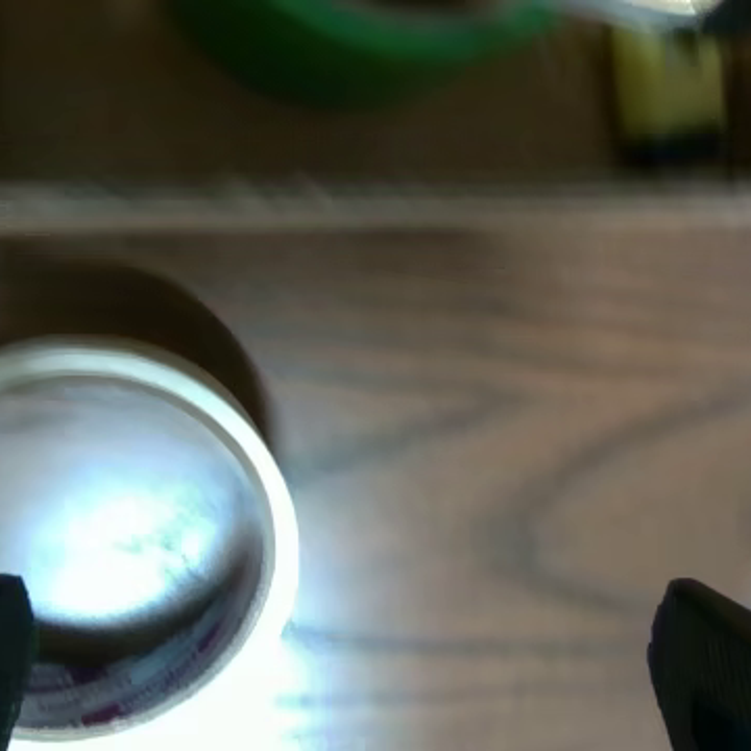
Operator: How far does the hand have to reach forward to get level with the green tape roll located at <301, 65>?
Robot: 8.3 centimeters
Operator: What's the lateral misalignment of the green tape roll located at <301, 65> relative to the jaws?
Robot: 0.7 centimeters left
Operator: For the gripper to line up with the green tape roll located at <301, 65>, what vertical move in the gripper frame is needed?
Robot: 6.8 centimeters up
